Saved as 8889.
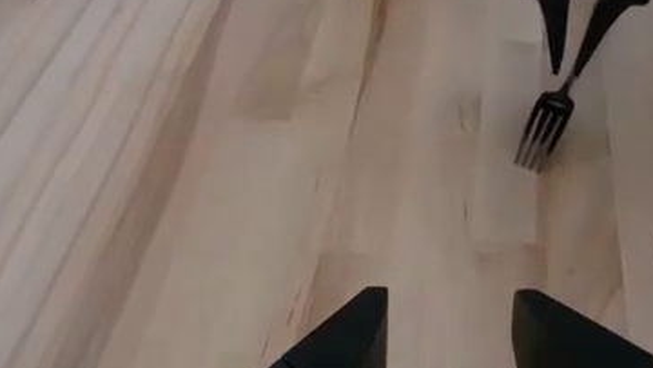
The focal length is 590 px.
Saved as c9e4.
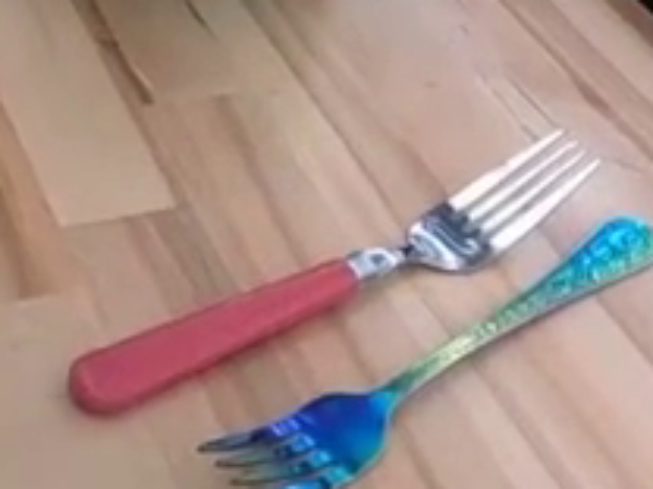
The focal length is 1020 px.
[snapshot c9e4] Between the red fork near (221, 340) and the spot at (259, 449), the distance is 1.4 inches.
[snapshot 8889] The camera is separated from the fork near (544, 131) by 15.5 inches.
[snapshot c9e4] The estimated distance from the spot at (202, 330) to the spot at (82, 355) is 1.4 inches.
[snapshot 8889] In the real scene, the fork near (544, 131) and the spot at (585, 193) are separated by 2.0 inches, point to point.
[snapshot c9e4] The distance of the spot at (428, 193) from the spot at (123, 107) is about 4.4 inches.
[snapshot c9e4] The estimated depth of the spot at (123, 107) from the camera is 14.4 inches.
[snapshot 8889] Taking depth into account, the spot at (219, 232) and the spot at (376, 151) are 4.7 inches apart.
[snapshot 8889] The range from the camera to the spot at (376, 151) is 16.4 inches.
